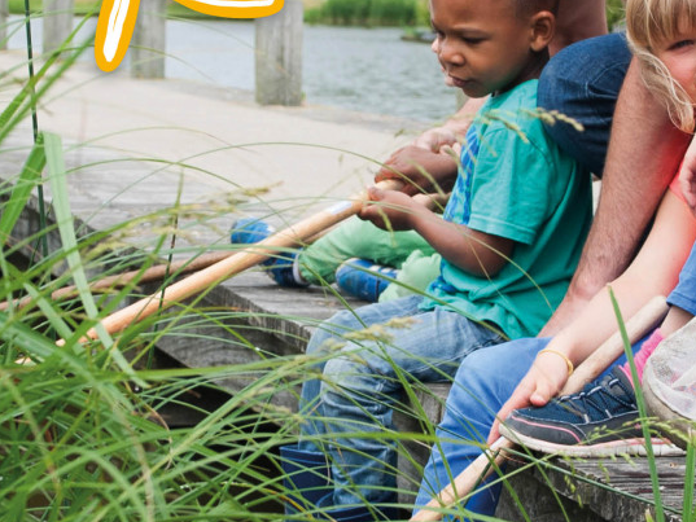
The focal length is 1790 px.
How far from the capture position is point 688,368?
2.37 meters

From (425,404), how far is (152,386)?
147 cm

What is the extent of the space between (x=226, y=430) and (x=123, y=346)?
22 cm

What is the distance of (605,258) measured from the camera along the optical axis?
116 inches

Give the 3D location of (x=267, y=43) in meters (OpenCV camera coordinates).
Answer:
(-0.51, -1.33, 11.11)

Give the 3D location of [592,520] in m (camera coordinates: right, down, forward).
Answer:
(0.33, 0.35, 2.47)

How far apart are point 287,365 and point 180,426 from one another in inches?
9.4

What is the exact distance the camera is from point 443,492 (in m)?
2.15

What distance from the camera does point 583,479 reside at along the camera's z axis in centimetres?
240

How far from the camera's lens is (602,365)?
2491mm

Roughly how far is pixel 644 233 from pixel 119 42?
1764 millimetres

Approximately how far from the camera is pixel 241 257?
1805 mm

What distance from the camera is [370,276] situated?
3683 mm

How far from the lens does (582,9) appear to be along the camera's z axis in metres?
3.52

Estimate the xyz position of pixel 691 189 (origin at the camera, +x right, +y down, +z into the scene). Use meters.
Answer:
(0.51, -0.10, 2.78)

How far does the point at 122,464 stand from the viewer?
1.36 m

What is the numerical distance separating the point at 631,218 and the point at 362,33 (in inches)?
1389
